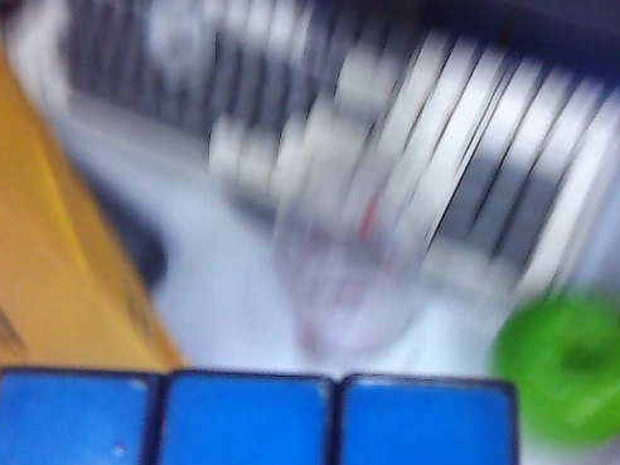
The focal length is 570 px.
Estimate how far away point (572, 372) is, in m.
0.288
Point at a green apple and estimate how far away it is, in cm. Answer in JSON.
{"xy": [580, 359], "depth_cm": 28.8}
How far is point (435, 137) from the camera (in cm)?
37.6
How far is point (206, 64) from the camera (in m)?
0.415
